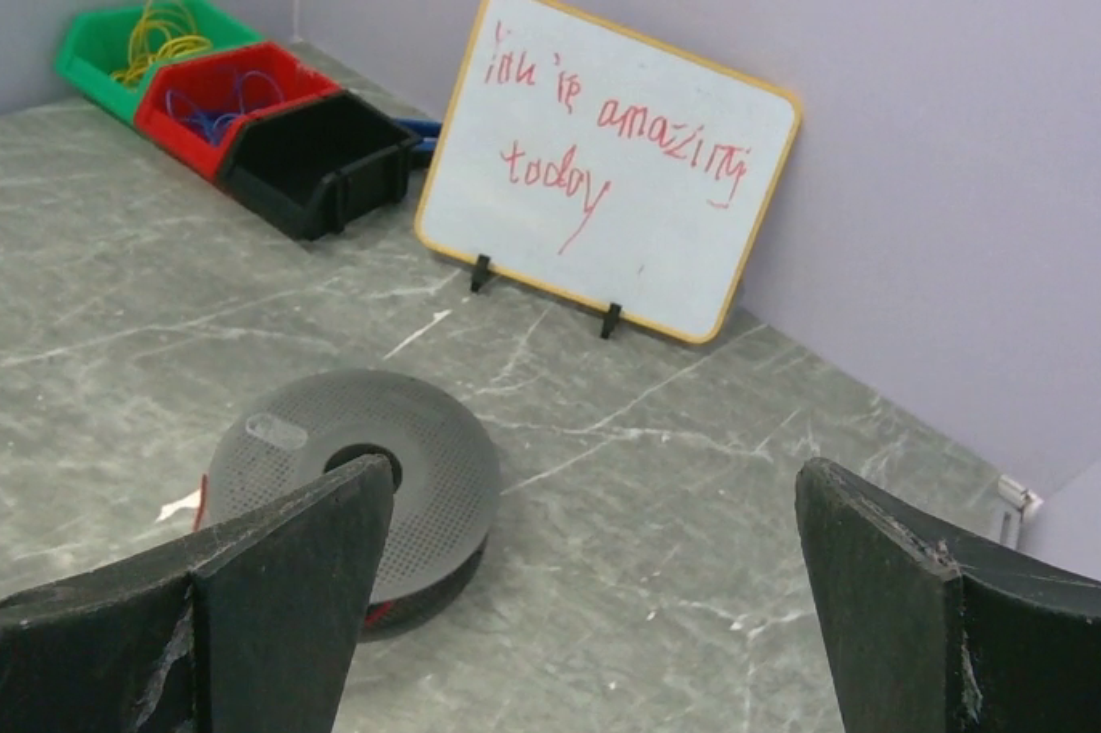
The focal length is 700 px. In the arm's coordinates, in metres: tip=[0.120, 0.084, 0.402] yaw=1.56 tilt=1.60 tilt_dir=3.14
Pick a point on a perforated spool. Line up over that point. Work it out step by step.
Perforated spool: pixel (355, 408)
Where the gripper would land: below the image
Offset right in the image ≈ -0.116 m
Offset up in the image ≈ 0.257 m
Image right, in the arm's axes = (cos(yaw), sin(yaw)) = (cos(1.56), sin(1.56)) = (0.011, 1.000)
Image up, in the arm's axes = (-sin(yaw), cos(yaw)) = (-1.000, 0.011)
Move = offset right * image right + offset up * image up = -0.116 * (0.011, 1.000) + 0.257 * (-1.000, 0.011) = (-0.258, -0.113) m
New position = tip + move = (0.120, 0.084) + (-0.258, -0.113) = (-0.138, -0.029) m
Length of the move = sqrt((-0.258)^2 + (-0.113)^2) = 0.282 m
Lined up before moving (within 0.02 m)? 0.282 >= 0.02, so no
